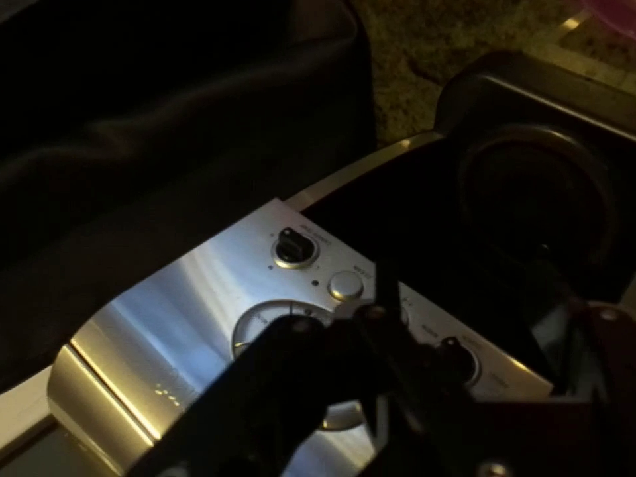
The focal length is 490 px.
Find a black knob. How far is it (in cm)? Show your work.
Location: (295, 247)
Edges: (278, 239), (310, 258)
Size in pixels = √((310 - 278)² + (258 - 239)²) = 37 px
Physical size ≈ 1.7 cm
Distance = focal length · physical size / size in pixels = 490 · 1.7 / 37 = 22.5 cm
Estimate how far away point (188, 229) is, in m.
0.429
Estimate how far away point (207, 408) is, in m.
0.091
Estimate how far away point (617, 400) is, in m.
0.088
